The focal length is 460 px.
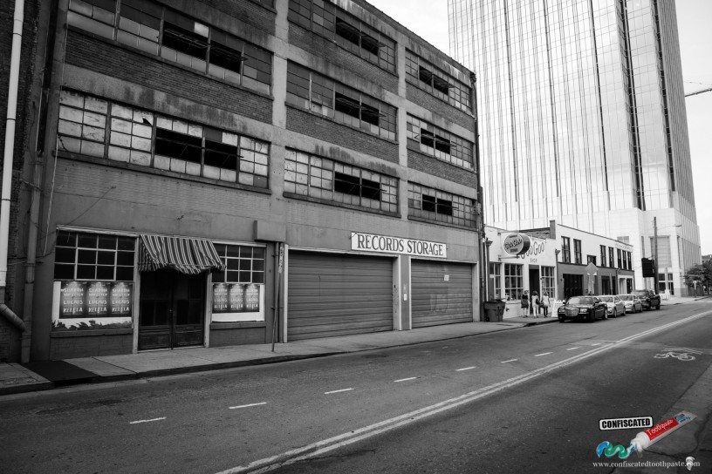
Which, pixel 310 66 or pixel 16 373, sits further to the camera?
pixel 310 66

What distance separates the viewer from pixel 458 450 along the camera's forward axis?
5.28 m

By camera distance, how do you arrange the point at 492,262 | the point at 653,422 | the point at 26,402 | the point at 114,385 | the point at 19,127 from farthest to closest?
1. the point at 492,262
2. the point at 19,127
3. the point at 114,385
4. the point at 26,402
5. the point at 653,422

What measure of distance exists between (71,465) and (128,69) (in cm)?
1191

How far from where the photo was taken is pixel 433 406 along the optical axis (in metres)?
7.29

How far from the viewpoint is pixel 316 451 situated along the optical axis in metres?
5.25

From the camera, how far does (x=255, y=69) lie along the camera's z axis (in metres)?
16.8

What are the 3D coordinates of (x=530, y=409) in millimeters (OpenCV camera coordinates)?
(2669, 2642, 7047)

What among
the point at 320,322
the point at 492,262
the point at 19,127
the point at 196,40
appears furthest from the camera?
the point at 492,262

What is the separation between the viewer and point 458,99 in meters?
28.2

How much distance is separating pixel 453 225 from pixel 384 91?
8481 millimetres

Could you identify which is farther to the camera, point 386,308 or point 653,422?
point 386,308

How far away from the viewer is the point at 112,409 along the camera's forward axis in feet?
23.5

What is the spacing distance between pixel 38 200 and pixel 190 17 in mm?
7666

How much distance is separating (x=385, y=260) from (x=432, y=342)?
17.3 feet

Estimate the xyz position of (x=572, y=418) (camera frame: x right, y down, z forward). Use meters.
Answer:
(3.08, 2.59, 6.57)

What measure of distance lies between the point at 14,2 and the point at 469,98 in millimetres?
23943

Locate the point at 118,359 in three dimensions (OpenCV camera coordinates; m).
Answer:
(-6.02, 3.11, 11.70)

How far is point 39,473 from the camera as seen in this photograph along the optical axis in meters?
4.62

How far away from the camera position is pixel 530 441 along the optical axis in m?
5.59

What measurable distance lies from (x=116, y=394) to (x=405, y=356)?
7445 millimetres

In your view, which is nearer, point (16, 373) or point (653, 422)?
point (653, 422)

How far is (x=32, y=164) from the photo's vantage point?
1141 cm
